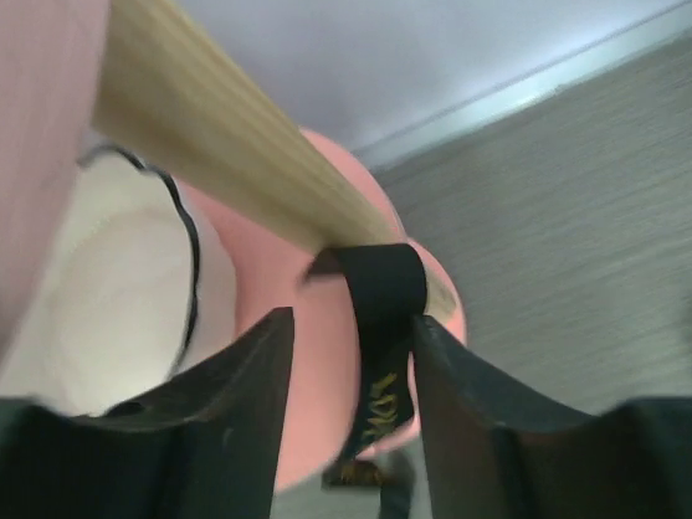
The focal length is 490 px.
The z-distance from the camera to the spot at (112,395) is 21.3 cm.
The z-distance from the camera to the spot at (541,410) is 7.4 cm.
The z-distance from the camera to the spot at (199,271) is 18.0 cm.
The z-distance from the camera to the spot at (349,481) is 37.9 cm.
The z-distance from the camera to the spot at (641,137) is 36.1 cm.
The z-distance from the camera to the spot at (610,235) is 35.1 cm.
